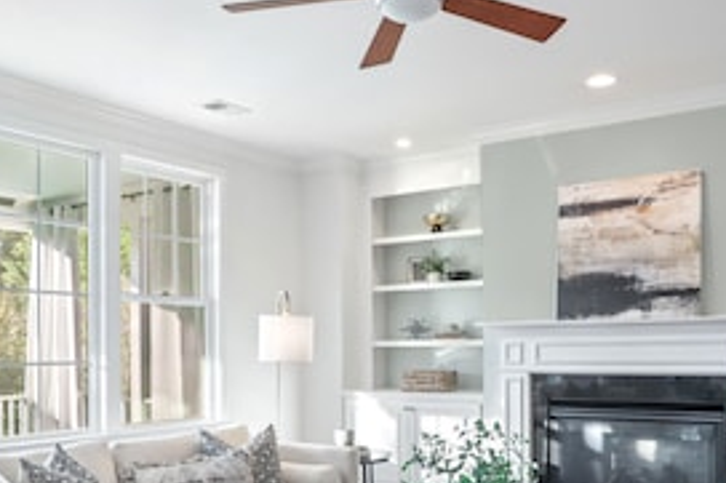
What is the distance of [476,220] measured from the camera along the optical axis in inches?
249

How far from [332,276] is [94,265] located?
1.94 meters

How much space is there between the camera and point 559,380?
516 cm

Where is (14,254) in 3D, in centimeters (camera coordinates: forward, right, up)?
(479, -200, -10)

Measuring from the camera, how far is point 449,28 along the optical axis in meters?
4.00

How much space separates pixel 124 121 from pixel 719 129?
3594 mm

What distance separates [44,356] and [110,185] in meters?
1.14

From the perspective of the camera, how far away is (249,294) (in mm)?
6170

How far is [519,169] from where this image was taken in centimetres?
557

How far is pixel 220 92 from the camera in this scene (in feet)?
16.1

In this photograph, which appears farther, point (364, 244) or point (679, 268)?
point (364, 244)

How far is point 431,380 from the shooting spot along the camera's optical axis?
602 cm

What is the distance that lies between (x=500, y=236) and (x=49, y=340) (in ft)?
9.65

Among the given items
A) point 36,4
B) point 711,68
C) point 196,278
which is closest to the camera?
point 36,4

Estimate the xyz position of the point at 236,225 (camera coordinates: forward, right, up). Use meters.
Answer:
(6.13, -0.93, 0.09)

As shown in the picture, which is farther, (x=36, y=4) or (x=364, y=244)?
(x=364, y=244)

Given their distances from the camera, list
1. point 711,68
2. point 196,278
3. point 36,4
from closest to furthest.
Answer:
point 36,4 < point 711,68 < point 196,278

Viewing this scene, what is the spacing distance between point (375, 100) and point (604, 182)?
152cm

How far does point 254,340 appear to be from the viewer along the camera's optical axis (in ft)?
20.2

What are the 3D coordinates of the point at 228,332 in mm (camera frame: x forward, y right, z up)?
(5956, -976, -677)

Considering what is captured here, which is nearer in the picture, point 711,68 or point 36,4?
point 36,4

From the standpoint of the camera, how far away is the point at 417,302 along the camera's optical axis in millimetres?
6577

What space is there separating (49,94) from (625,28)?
3.15 metres
